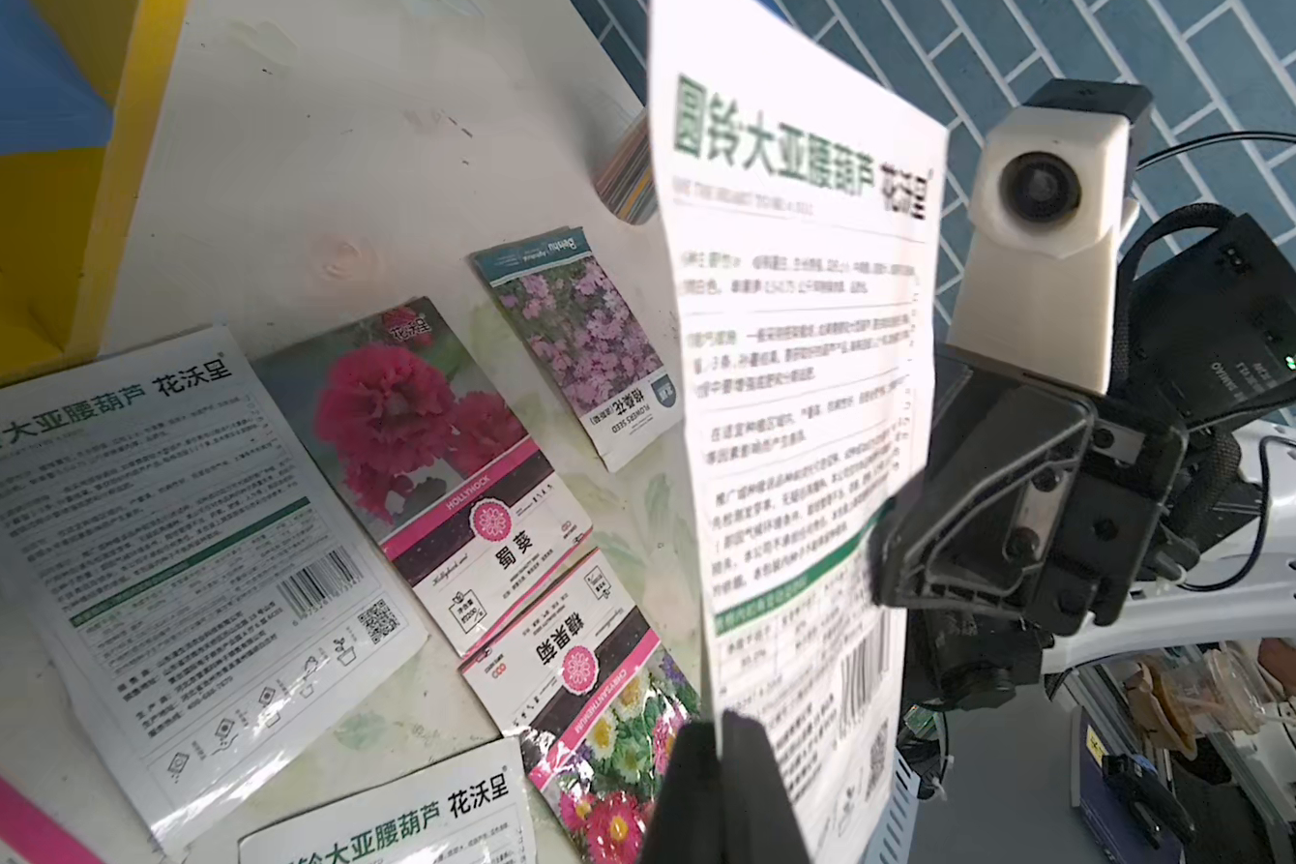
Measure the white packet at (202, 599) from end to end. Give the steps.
Real size: about 17.4 cm
Edges: (47, 376), (304, 745)
Apparent size = sqrt((304 - 47)^2 + (745 - 376)^2) = 450 px
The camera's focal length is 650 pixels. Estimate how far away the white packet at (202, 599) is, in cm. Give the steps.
Distance = focal length * real size / apparent size = 650 * 17.4 / 450 = 25.1 cm
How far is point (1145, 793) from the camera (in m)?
0.715
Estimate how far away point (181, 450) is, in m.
0.282
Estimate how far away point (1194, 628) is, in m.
0.434
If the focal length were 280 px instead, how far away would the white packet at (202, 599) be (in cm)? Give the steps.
Distance = focal length * real size / apparent size = 280 * 17.4 / 450 = 10.8 cm
